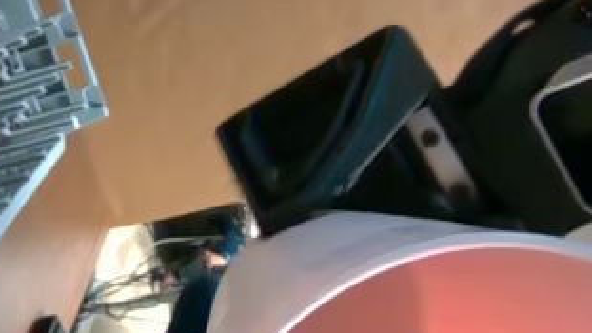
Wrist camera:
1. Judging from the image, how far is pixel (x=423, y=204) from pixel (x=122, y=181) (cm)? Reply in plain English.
Roughly 83.1 centimeters.
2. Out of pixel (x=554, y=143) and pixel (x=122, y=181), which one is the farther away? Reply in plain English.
The farther one is pixel (x=122, y=181).
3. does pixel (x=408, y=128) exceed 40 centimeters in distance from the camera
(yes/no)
No
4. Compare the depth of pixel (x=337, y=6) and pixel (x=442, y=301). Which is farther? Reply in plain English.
I'd go with pixel (x=337, y=6).
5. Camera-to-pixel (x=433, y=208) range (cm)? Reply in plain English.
21.1 centimeters from the camera.
